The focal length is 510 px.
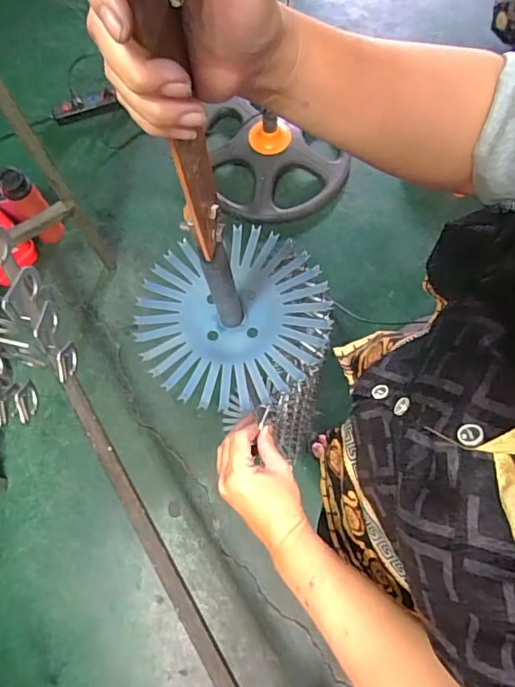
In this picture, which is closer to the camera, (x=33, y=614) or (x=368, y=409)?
(x=368, y=409)

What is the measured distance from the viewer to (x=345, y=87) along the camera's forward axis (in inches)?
11.08

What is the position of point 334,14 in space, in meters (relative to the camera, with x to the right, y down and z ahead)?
(0.290, -1.272, 1.876)

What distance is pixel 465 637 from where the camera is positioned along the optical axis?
272 mm

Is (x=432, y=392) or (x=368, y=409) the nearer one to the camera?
(x=432, y=392)

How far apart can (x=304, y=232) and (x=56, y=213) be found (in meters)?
0.732

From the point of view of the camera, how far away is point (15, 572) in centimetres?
125.0

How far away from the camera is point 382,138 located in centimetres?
31.4

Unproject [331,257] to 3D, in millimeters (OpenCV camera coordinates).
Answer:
(214, -265, 1509)

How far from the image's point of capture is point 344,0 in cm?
187.2

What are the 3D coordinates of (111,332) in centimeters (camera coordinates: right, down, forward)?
(-41.9, -3.8, 141.2)

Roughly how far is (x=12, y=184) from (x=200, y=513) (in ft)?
3.171

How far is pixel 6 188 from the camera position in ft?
4.131

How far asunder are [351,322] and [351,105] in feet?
3.676

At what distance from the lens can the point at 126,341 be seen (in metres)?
1.377

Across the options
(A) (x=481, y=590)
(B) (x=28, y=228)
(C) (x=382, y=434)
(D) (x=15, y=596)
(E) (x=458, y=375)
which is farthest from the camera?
(D) (x=15, y=596)

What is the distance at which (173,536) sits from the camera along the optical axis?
1.243 meters

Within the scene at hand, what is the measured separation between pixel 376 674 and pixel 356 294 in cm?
116.4

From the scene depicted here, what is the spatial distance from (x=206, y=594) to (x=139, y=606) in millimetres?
162

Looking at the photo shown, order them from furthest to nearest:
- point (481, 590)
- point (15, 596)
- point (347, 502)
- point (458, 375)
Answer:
point (15, 596), point (347, 502), point (458, 375), point (481, 590)

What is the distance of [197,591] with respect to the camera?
47.69 inches

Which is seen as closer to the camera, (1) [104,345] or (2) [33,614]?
(2) [33,614]

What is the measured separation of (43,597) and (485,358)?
127.6 centimetres
